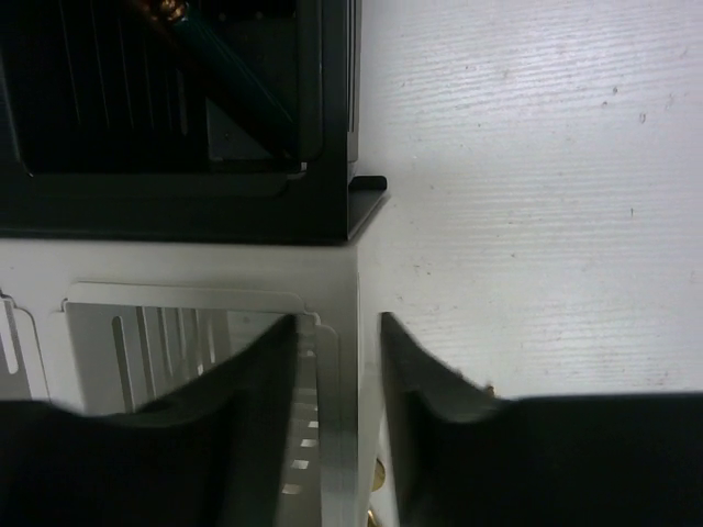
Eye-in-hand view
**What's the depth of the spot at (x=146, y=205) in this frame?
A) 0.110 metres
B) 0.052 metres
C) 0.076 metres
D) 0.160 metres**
A)

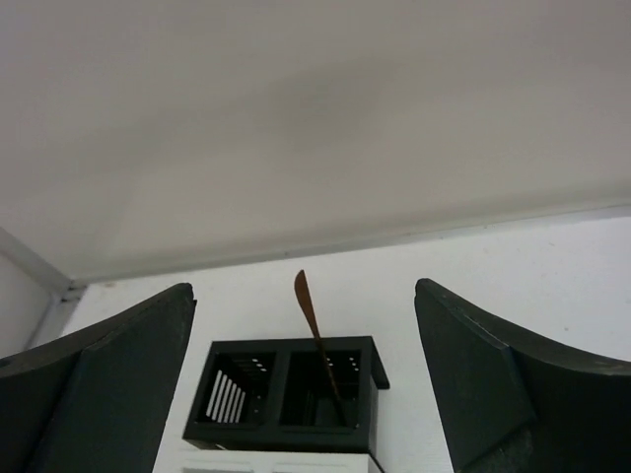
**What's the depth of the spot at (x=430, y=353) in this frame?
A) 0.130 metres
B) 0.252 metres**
A)

